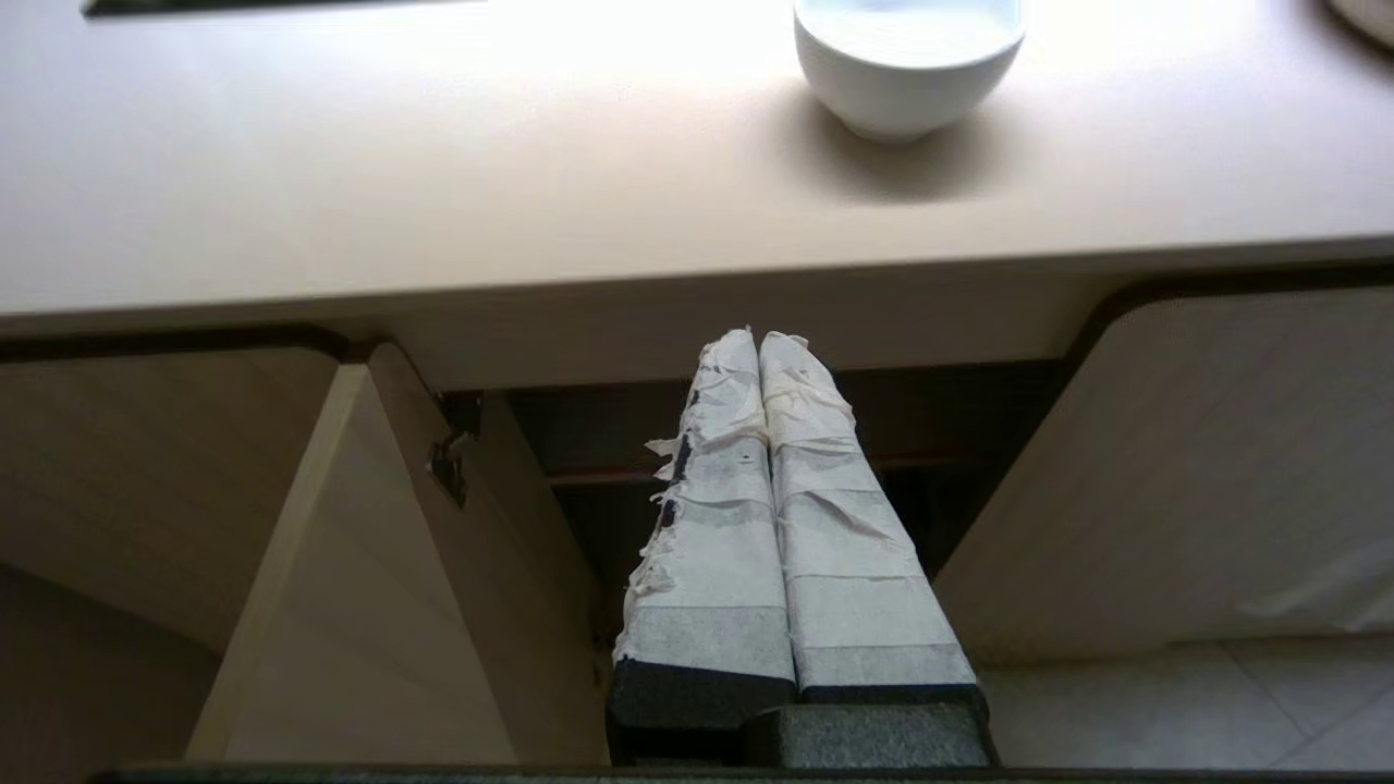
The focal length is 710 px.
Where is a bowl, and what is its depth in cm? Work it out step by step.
Position in the image: (921, 83)
Endpoints: (804, 71), (1005, 71)
Apparent span = 1005 - 804 = 201 px
Real span ~ 9.4 cm
Distance = focal length * real span / apparent span = 710 * 9.4 / 201 = 33.2 cm
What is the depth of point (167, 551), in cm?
62.9
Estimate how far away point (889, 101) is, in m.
0.335
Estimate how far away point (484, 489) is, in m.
0.547
